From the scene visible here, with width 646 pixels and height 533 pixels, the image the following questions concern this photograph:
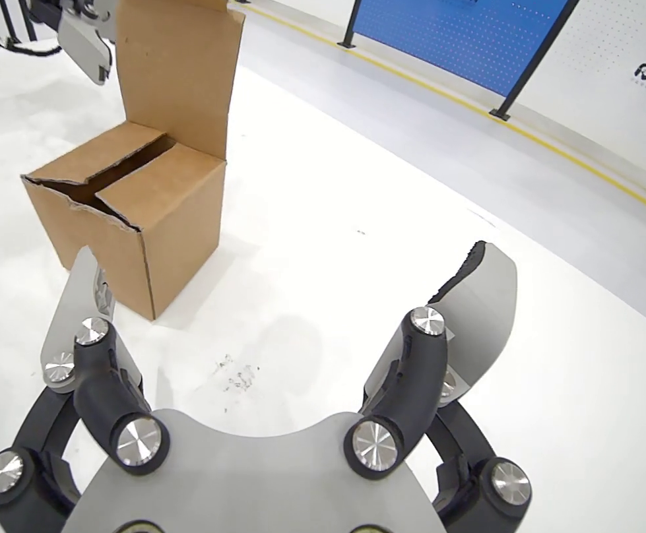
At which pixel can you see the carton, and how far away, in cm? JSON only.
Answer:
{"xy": [130, 205], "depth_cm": 14.3}

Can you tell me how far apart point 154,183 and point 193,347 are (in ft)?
0.345

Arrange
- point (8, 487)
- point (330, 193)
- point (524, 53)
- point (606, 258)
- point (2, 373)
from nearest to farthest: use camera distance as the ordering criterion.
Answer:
point (8, 487) → point (2, 373) → point (330, 193) → point (606, 258) → point (524, 53)

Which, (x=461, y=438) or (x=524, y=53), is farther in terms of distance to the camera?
(x=524, y=53)

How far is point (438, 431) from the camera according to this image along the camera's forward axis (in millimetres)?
91

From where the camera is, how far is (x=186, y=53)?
0.471 feet

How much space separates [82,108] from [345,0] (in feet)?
9.989

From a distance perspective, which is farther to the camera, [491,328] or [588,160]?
[588,160]

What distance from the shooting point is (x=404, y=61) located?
259.9cm

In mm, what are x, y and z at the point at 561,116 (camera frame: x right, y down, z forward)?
(1672, -1044, 2303)

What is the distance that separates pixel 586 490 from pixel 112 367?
28.1 cm

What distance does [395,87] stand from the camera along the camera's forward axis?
7.792 feet

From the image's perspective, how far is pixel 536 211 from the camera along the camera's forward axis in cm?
175.3

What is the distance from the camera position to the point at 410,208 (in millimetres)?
340

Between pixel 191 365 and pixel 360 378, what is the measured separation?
10.8 centimetres

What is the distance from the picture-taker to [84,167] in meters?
0.146

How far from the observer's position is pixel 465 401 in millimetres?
230

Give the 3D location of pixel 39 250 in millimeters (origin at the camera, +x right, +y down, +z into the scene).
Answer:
(-210, -9, 200)
